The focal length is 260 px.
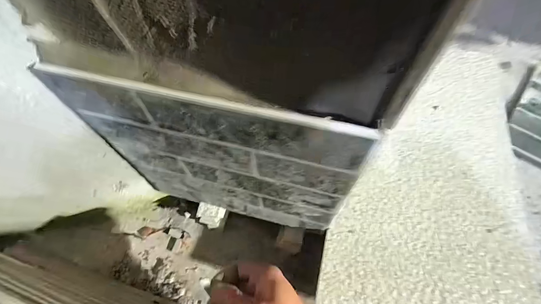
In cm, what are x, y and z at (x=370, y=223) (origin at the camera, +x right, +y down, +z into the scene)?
(15.7, 11.2, 41.7)

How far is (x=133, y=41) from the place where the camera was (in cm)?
20.1

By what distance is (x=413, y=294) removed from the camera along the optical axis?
371mm

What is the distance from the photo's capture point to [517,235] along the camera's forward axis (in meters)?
0.41

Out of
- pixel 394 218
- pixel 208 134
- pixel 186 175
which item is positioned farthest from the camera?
pixel 394 218

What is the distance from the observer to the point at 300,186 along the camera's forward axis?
0.963 feet

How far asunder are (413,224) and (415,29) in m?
0.57

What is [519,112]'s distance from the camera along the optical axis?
0.62 meters

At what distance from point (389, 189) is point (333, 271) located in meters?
0.17

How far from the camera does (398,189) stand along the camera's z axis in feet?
1.46

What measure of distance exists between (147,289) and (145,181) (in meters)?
0.20

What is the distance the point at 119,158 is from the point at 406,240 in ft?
1.45

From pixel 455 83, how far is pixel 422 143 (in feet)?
0.62

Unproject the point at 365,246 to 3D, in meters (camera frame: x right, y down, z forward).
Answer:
(0.144, 0.143, 0.400)

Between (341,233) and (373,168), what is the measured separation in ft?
0.42

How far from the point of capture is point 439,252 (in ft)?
1.30

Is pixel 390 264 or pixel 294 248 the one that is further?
pixel 294 248

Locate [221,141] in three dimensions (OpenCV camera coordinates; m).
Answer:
(-0.046, -0.010, 0.251)

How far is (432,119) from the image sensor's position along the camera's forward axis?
20.28 inches

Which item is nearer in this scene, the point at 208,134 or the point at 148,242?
the point at 208,134

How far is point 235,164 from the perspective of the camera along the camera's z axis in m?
0.29

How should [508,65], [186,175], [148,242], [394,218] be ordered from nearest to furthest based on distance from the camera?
[186,175] → [394,218] → [148,242] → [508,65]

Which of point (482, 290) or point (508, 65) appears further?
point (508, 65)
